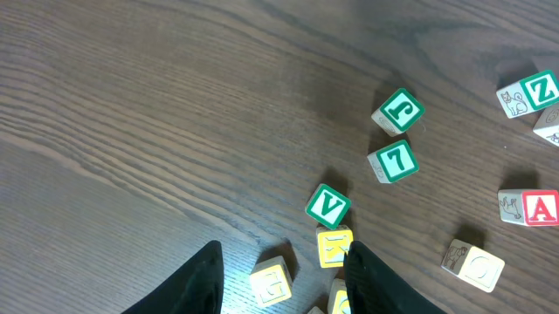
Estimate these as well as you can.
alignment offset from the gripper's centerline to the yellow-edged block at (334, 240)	4.7 centimetres right, 10.0 centimetres down.
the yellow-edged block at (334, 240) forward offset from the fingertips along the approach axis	11.8 centimetres.
